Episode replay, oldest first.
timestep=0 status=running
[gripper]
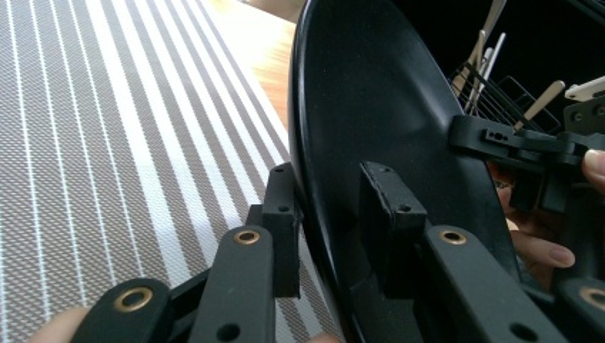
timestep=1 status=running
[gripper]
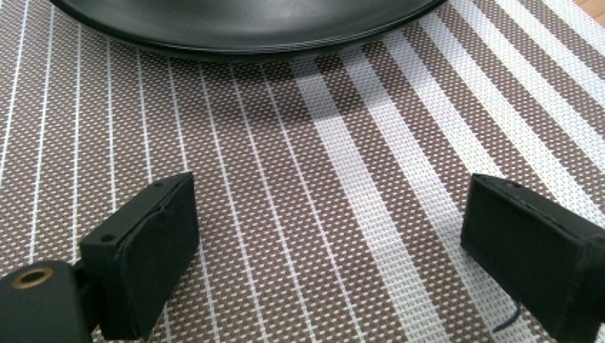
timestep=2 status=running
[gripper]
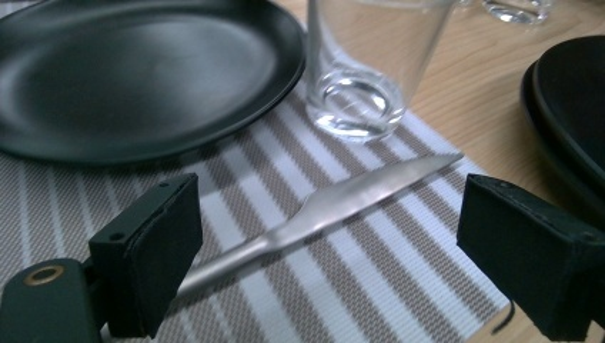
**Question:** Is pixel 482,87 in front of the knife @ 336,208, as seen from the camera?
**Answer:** No.

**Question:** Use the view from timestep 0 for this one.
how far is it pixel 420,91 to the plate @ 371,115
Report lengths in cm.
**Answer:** 6.4

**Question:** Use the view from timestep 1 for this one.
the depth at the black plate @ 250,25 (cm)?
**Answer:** 14.1

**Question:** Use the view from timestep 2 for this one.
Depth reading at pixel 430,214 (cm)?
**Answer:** 16.1

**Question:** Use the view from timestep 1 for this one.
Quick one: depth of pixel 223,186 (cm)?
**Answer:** 10.8

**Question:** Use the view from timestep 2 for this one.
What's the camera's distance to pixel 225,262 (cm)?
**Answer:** 13.9

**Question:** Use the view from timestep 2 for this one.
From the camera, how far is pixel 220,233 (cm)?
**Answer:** 14.9

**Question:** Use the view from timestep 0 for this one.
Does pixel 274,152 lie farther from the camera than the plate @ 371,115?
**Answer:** Yes.

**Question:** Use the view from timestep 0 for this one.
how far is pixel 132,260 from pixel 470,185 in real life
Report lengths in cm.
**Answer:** 21.8

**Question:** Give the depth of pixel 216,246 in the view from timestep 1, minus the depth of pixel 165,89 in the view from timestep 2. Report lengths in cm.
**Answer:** -10.9

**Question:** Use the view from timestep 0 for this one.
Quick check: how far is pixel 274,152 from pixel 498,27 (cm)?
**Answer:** 129.0

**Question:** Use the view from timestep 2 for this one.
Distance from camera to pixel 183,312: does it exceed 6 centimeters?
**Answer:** Yes.

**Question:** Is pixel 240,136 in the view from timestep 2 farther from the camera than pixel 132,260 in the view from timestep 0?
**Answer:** Yes.

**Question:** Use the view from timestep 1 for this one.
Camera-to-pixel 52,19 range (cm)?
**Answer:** 15.1

